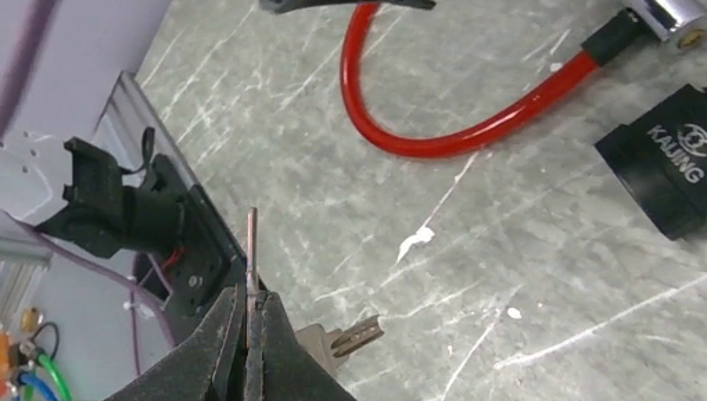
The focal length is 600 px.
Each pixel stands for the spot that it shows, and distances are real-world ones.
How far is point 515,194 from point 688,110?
0.100m

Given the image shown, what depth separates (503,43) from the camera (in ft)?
1.293

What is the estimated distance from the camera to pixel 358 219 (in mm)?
444

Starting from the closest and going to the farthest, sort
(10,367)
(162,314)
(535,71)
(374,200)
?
(535,71), (374,200), (162,314), (10,367)

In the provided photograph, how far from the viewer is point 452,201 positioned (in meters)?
0.393

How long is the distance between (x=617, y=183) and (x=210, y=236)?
13.98 inches

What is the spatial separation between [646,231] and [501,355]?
10.0cm

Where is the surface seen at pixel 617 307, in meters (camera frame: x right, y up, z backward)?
(0.130, -0.053, -0.314)

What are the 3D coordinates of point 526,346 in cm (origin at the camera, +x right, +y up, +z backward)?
(9.3, -8.0, -34.0)

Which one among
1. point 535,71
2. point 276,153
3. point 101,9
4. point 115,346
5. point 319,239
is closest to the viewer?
point 535,71

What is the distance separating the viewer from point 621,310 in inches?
12.31

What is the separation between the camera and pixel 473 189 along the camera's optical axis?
38.5cm

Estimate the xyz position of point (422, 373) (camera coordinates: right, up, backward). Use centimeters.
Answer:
(4.2, -10.8, -38.0)

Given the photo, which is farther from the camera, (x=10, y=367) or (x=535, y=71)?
(x=10, y=367)

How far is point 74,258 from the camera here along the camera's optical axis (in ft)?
2.393

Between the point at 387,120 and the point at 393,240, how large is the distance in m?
0.091

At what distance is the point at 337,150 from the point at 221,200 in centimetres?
15.4

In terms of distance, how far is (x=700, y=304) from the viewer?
0.292 m

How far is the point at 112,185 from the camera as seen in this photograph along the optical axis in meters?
0.518

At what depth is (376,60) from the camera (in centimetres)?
46.8

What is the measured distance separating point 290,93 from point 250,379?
0.463 metres

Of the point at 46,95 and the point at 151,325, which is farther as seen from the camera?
the point at 46,95

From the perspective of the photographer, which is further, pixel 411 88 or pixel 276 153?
pixel 276 153
